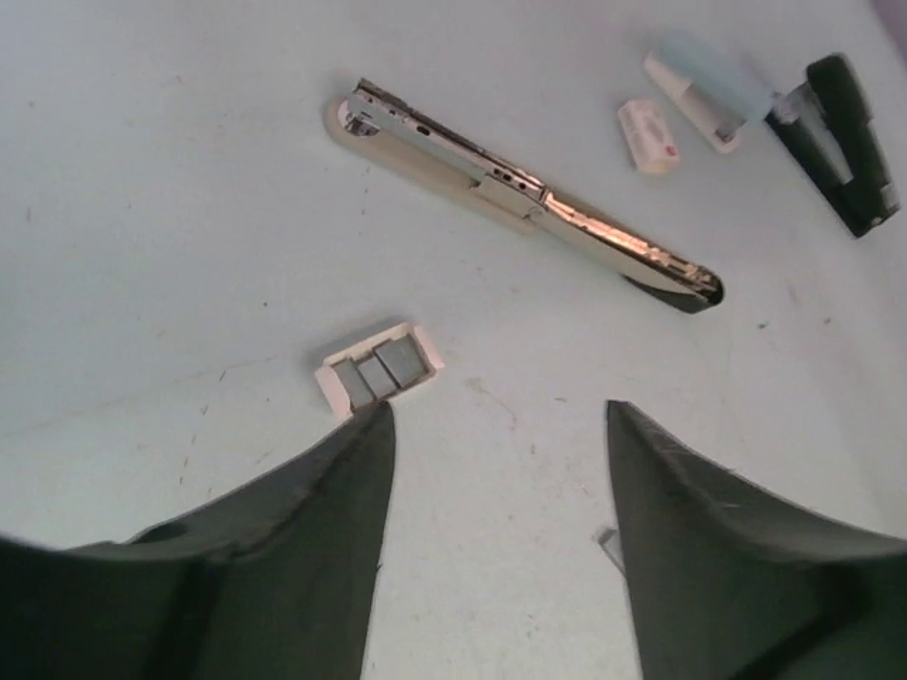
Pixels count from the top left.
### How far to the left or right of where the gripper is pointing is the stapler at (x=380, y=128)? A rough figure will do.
Looks like 3 in left.

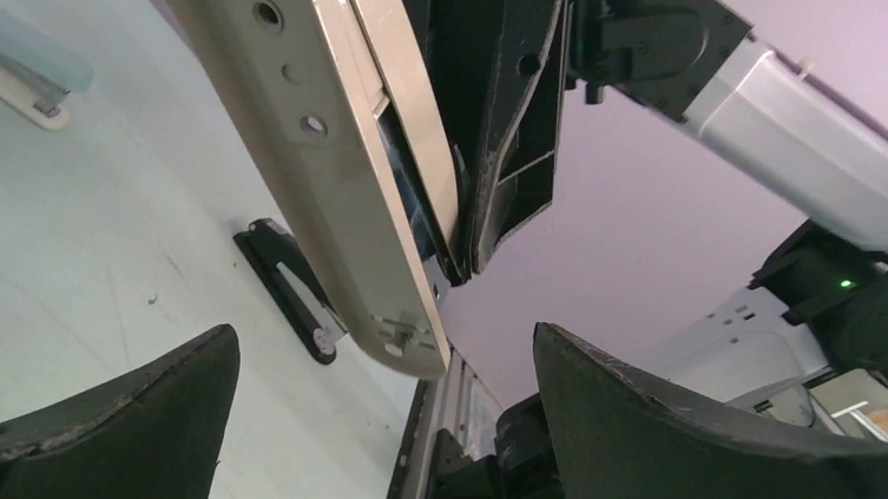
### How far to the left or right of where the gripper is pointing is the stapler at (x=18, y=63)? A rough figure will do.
Looks like 10 in left.

